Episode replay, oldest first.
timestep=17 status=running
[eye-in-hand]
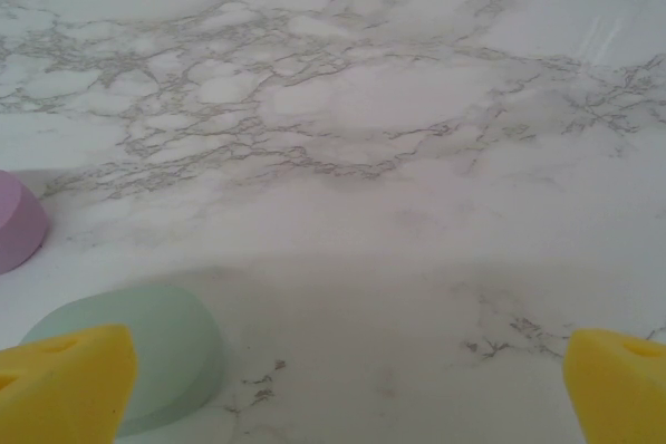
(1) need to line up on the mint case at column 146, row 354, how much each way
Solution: The move is 0.06m to the left and 0.03m down.
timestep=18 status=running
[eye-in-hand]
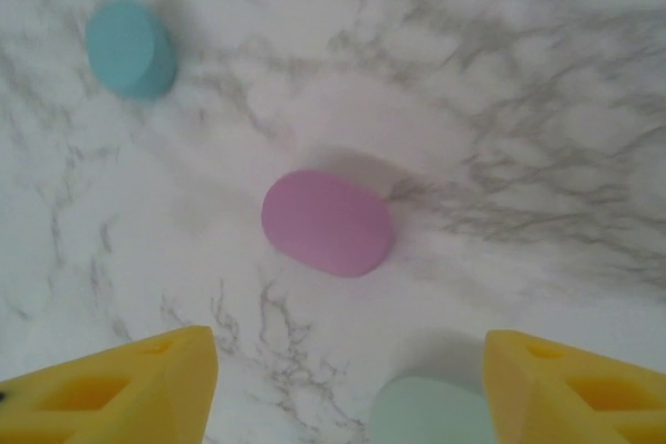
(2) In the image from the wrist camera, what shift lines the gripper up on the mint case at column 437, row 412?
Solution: Adjust 0.03m to the right and 0.08m down.
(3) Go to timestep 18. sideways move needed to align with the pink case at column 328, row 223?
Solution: 0.01m to the left, roughly.
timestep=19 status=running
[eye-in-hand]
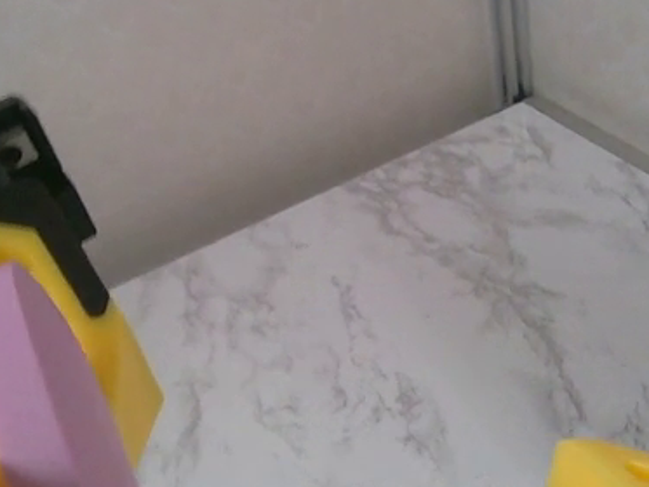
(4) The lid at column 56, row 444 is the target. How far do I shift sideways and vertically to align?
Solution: 0.03m to the left and 0.01m up to line up with the lid at column 56, row 444.
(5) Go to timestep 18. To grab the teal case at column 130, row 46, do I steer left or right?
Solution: Left, as far as I can tell.
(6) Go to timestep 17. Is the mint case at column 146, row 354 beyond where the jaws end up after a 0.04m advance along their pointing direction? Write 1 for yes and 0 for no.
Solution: 0
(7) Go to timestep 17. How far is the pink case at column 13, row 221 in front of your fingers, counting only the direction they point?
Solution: 0.07m ahead.
